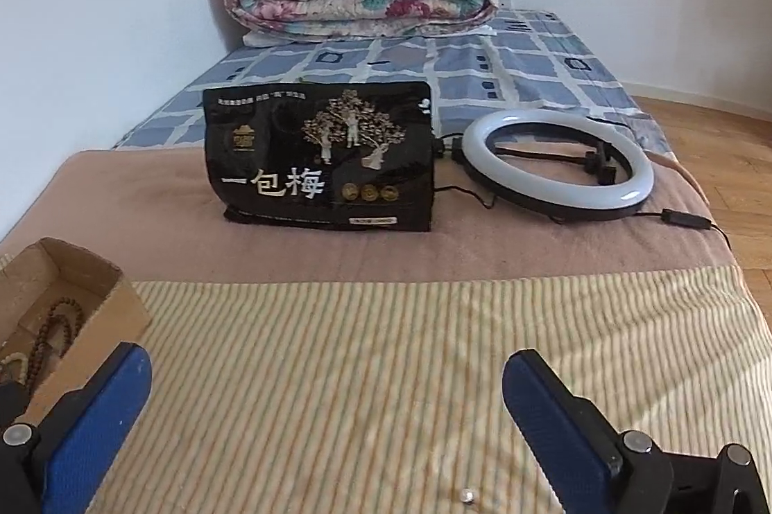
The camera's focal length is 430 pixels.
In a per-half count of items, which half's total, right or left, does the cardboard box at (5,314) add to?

left

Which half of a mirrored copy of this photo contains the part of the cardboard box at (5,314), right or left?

right

